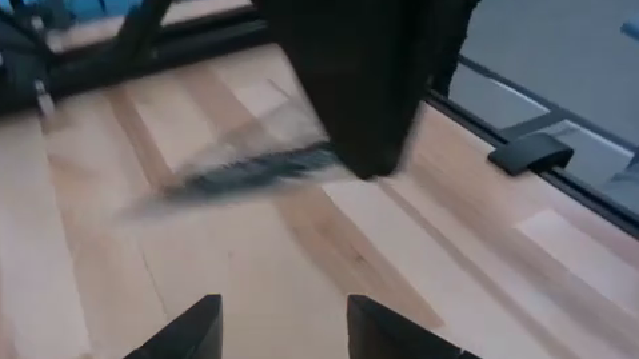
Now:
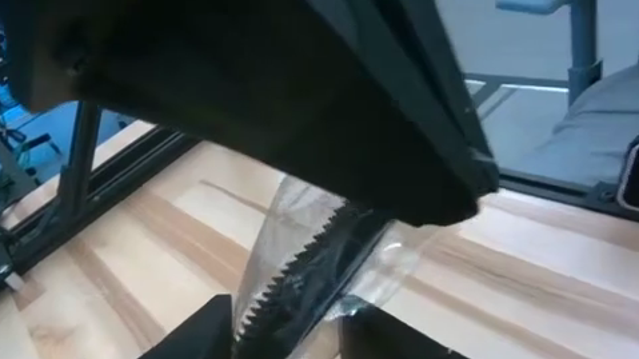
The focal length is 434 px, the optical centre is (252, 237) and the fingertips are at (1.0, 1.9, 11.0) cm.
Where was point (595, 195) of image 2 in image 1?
out of view
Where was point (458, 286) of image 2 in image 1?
[502, 274]
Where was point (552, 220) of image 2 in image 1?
[616, 248]
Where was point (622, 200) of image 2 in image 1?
out of view
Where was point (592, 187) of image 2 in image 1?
out of view
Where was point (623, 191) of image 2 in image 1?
out of view
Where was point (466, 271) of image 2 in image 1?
[514, 263]
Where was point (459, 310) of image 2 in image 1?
[495, 295]
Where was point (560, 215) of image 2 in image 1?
[627, 246]
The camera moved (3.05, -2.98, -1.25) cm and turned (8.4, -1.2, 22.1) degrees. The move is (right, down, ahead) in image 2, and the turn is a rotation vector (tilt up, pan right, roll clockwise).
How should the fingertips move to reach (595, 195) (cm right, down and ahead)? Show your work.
In image 1: out of view, so can't triangulate
Estimated depth ~ 26.5 cm
Right of the camera ~ 21.3 cm
Down from the camera ~ -2.6 cm
From the fingertips = (right, down, depth) - fingertips = (21.3, -2.6, 26.5) - (1.0, 1.9, 11.0) = (20.3, -4.5, 15.5) cm
Between the fingers? no
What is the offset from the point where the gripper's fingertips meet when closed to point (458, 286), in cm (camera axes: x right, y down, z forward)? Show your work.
In image 1: (502, 274)
Lens distortion: small
With the camera's turn undone = (502, 274) rotated by (-8.4, 1.2, -22.1) degrees = (524, 237)
Parallax in x = 524 - 458 = 66 px
Pixels from centre = 524 - 252 = 272 px
Depth = (focal length * move right - pixels from centre * move ahead) / parallax = (434 * 3.05 - 272 * (-1.25)) / 66 = (1323.7 - (-340)) / 66 = 1663.7 / 66 = 25.2 cm
Right of the camera = (x - centre x) * depth / focal length = (458 - 252) * 25.2 / 434 = 12.0 cm
Down from the camera = (y - centre y) * depth / focal length = (286 - 237) * 25.2 / 434 = 2.8 cm
From the fingertips = (right, down, depth) - fingertips = (12.0, 2.8, 25.2) - (1.0, 1.9, 11.0) = (11.0, 0.9, 14.2) cm
Between the fingers? no
